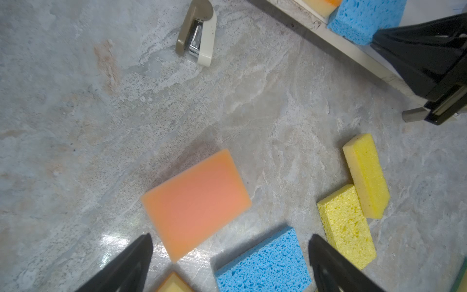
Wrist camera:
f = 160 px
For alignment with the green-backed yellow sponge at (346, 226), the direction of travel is right.
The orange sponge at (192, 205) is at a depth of seventeen centimetres.
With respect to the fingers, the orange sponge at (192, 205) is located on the left.
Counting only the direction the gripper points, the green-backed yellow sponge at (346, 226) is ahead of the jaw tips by eleven centimetres.
